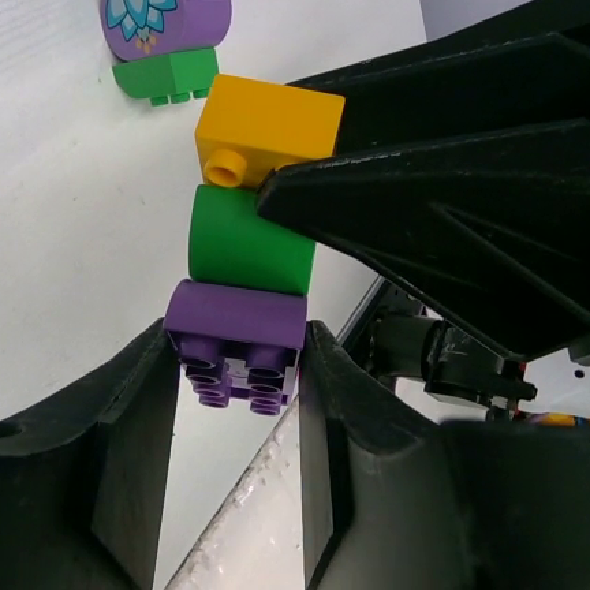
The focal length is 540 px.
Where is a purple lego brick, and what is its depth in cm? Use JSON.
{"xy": [163, 8], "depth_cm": 23.8}
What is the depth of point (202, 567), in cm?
37.8
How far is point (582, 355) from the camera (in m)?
0.13
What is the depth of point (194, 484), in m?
0.36
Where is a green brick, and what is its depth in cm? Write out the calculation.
Position in the image: (238, 249)
Endpoints: (191, 231), (314, 248)
Size in pixels = √((314 - 191)² + (248 - 231)²) = 124 px
Physical size ≈ 2.9 cm
Depth = focal length · physical size / size in pixels = 540 · 2.9 / 124 = 12.6 cm
